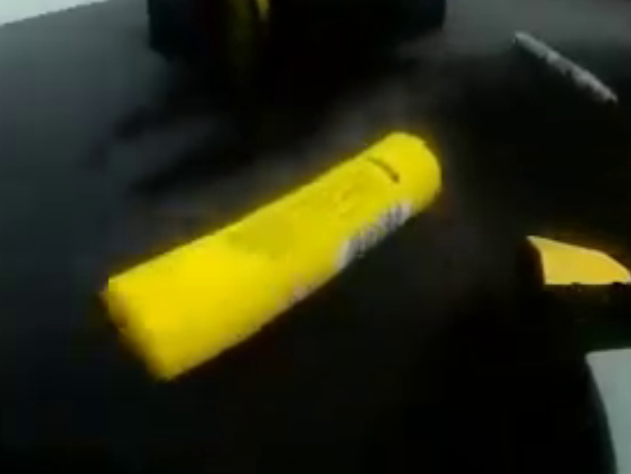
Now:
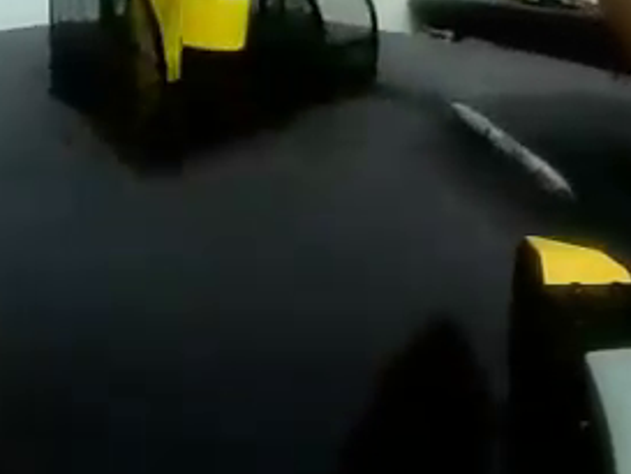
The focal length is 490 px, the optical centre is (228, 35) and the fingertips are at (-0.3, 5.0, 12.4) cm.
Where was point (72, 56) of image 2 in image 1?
[171, 21]
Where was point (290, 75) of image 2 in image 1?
[363, 23]
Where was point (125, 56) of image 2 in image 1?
[221, 17]
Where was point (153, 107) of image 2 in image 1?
[247, 64]
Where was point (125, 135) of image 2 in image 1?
[222, 92]
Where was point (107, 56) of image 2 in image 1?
[202, 19]
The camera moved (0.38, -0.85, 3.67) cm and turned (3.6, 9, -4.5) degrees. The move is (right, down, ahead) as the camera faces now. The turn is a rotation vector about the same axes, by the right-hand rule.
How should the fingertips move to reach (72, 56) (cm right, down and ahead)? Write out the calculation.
Same point in image 1: (171, 21)
Lens distortion: too large to triangulate
Estimated depth: about 32.0 cm
Right of the camera: about -10.5 cm
Down from the camera: about 1.4 cm
From the fingertips = (right, down, depth) - fingertips = (-10.5, 1.4, 32.0) - (-0.3, 5.0, 12.4) = (-10.2, -3.6, 19.6) cm
Between the fingers? no
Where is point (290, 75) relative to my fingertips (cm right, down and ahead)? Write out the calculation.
Same point in image 1: (363, 23)
Lens distortion: small
Corrected for the turn = (363, 23) rotated by (-3.6, -9, 4.5) degrees = (282, 61)
Parallax in y = 61 - 75 = -14 px
Pixels from centre = 61 - 35 = 26 px
Depth = (focal length * move down - pixels from centre * move ahead) / parallax = (490 * (-0.85) - 26 * 3.67) / (-14) = (-416.5 - 95.42) / (-14) = -511.92 / (-14) = 36.6 cm
Right of the camera = (x - centre x) * depth / focal length = (290 - 228) * 36.6 / 490 = 4.6 cm
Down from the camera = (y - centre y) * depth / focal length = (75 - 35) * 36.6 / 490 = 3.0 cm
From the fingertips = (right, down, depth) - fingertips = (4.6, 3.0, 36.6) - (-0.3, 5.0, 12.4) = (4.9, -2.0, 24.2) cm
Between the fingers? no
